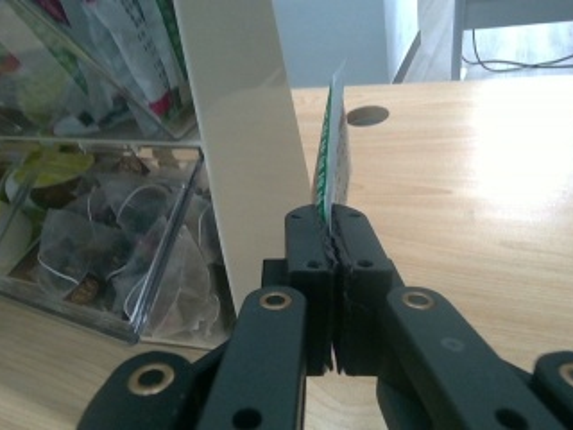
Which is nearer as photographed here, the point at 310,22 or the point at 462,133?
the point at 462,133

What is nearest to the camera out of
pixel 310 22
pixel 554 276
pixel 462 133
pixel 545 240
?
pixel 554 276

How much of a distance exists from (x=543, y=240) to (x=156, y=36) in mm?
257

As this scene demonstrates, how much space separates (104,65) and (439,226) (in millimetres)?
235

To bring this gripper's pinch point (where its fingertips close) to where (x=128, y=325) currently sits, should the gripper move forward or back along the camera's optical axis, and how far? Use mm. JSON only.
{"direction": "forward", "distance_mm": 53}

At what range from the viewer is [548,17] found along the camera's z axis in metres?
1.494

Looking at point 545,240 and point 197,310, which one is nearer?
point 197,310

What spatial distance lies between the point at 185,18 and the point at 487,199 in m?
0.246

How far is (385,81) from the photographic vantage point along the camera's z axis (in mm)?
1764

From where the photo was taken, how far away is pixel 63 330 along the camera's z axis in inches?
11.27

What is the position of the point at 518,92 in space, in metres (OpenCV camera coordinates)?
(0.246, -0.130, 0.409)

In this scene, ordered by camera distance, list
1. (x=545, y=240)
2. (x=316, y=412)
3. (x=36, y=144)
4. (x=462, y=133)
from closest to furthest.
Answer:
1. (x=316, y=412)
2. (x=545, y=240)
3. (x=36, y=144)
4. (x=462, y=133)

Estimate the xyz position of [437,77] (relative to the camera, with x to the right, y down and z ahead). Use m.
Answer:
(0.758, -0.686, 1.937)

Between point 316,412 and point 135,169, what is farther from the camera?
point 135,169

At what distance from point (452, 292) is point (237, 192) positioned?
0.475 ft

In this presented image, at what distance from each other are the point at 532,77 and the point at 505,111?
0.275 feet

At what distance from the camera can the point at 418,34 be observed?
230.6cm

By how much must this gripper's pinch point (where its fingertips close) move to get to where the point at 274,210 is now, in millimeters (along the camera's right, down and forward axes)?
(-17, -11, 139)

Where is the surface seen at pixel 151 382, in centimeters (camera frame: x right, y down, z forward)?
(-1.8, 2.2, 5.0)

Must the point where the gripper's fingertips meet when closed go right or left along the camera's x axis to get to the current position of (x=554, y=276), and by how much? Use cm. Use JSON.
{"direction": "right", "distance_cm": 15.1}

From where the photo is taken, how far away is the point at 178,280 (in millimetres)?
191

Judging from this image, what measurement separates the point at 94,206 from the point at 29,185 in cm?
5.1

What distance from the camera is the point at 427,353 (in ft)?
0.180

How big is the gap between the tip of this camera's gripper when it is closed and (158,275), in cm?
9.2

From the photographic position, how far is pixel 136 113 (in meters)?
0.174

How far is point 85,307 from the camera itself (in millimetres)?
203

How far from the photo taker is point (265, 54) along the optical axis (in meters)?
0.217
